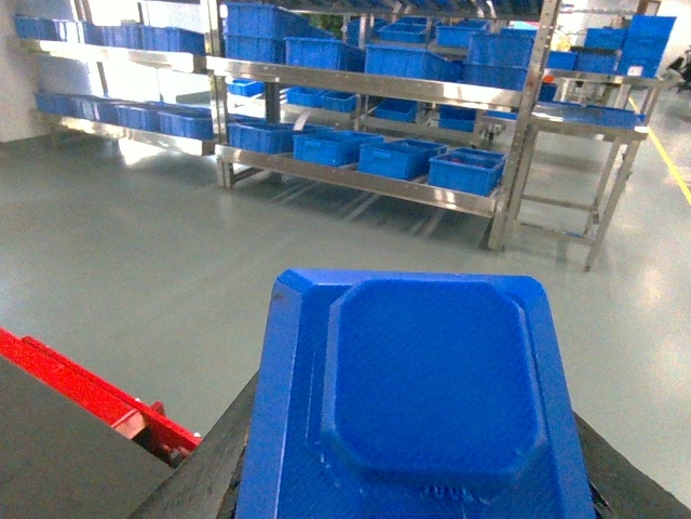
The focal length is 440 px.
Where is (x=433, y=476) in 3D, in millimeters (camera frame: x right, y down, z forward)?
(11, 29, 62)

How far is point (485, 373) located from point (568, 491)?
0.76 inches

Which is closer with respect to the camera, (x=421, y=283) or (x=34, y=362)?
(x=421, y=283)

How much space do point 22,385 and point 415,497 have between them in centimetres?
57.8

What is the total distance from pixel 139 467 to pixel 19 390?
0.188 m

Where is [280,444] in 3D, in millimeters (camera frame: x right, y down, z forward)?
(-11, 25, 62)

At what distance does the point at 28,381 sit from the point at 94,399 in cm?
8.2

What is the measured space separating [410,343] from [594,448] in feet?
0.112

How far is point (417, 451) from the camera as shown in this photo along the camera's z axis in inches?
2.44

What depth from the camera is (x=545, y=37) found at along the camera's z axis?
6.572ft

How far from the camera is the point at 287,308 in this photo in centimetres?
7.1

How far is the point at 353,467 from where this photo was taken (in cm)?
6.1

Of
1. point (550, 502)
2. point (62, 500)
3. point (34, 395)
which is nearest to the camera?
point (550, 502)

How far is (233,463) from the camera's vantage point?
6.4 centimetres

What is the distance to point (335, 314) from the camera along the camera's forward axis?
0.069 meters

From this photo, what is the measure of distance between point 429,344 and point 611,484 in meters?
0.033

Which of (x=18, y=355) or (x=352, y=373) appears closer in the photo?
(x=352, y=373)

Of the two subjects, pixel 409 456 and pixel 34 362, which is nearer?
pixel 409 456

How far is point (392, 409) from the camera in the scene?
0.209 ft

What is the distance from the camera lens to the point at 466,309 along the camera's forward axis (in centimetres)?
7.0

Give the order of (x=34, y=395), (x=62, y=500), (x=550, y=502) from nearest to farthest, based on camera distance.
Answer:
1. (x=550, y=502)
2. (x=62, y=500)
3. (x=34, y=395)

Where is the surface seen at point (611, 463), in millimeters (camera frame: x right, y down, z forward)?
(40, 30, 68)

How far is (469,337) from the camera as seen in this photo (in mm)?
69
